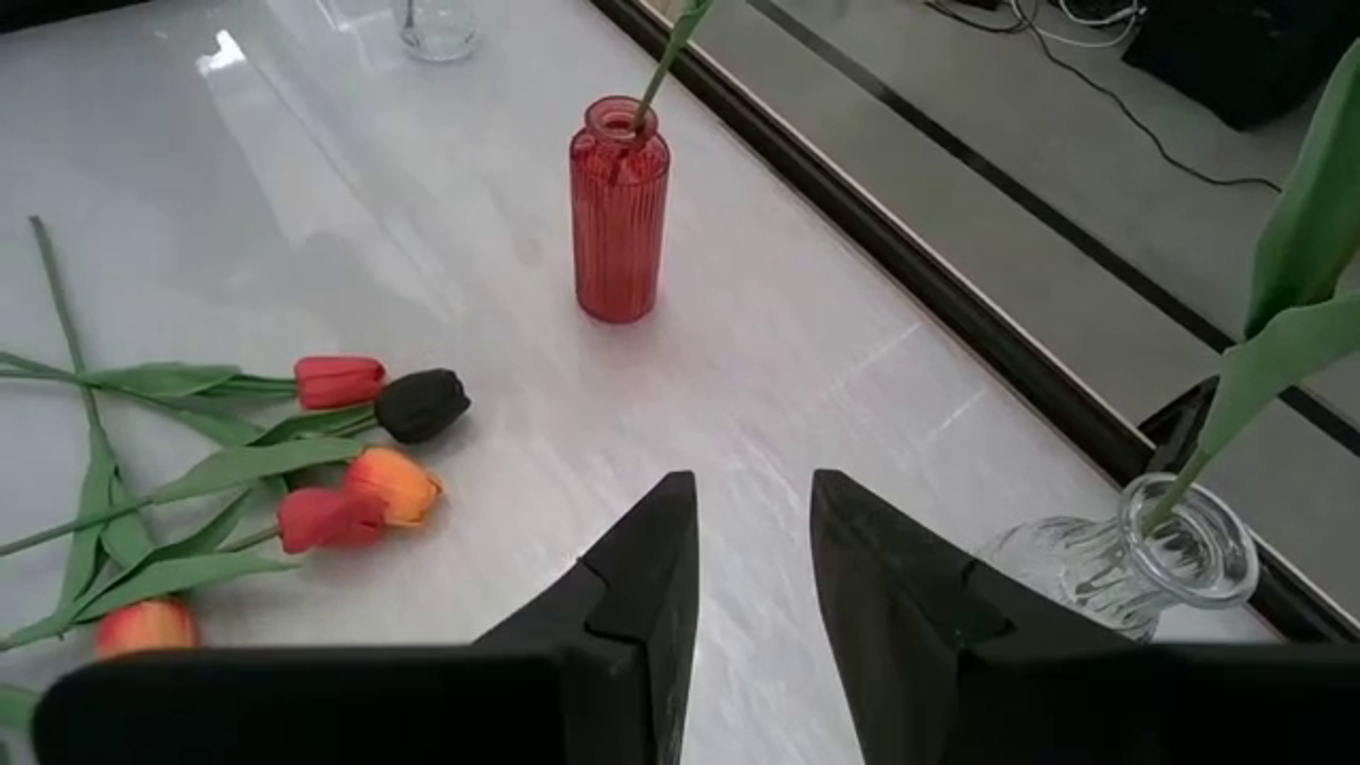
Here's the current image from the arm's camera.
The small red ribbed vase at <617, 209> is roughly 49 millimeters across.
Measured from the camera, the small red ribbed vase at <617, 209> is 356 millimeters away.
